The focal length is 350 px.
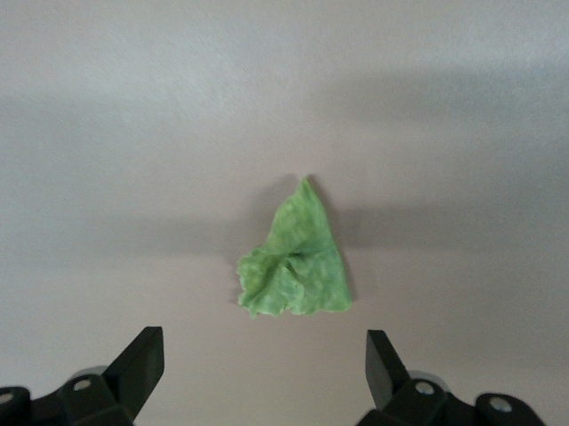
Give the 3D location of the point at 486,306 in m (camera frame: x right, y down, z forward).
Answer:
(0.169, 0.076, 0.289)

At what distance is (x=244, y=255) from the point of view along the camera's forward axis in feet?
0.947

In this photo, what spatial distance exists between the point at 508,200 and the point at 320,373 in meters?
0.221

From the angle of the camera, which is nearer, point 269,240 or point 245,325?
point 269,240

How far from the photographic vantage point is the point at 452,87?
0.234 meters

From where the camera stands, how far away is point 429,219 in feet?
0.876

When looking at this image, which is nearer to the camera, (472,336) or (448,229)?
(448,229)

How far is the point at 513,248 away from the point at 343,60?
0.196 metres

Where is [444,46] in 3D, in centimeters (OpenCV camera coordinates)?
(10.4, -11.3, 22.6)

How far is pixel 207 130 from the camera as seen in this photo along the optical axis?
256mm

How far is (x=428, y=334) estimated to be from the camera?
0.302m

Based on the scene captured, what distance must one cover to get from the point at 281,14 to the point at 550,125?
20.0cm

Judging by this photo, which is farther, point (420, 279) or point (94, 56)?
point (420, 279)

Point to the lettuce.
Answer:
[296,264]

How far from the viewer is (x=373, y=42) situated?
0.749 ft

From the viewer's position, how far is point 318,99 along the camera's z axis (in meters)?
0.243

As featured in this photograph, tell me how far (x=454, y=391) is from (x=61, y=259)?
0.380 meters

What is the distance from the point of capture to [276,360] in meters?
0.324
